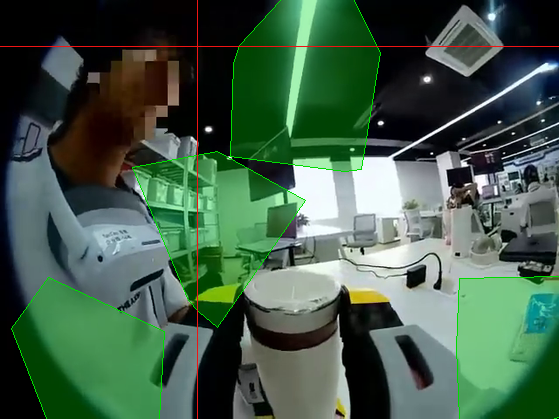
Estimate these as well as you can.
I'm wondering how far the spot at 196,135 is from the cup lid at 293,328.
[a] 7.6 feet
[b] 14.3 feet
[b]

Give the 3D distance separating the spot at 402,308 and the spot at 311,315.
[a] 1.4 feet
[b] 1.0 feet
[a]

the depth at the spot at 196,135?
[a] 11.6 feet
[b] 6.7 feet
[a]

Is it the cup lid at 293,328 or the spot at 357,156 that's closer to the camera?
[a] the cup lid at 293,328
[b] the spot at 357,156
[a]

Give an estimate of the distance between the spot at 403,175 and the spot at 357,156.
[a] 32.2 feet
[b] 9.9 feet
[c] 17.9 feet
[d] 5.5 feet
[d]

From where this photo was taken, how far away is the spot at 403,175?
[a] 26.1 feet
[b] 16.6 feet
[b]

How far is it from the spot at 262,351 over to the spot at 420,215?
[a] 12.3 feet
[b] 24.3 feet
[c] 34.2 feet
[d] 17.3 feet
[a]

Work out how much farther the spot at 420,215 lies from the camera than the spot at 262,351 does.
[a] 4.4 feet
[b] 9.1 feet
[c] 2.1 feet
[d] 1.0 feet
[b]

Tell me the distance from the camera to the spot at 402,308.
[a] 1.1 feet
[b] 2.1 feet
[a]

